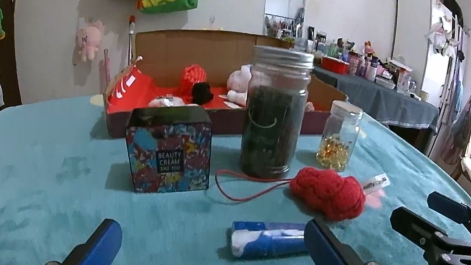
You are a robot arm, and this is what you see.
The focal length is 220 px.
width (the patterned Beauty Cream box) (centimeters) = 6.7
range the patterned Beauty Cream box at pixel 168,141 to the blue roll at pixel 252,239 (centimeters) = 9.6
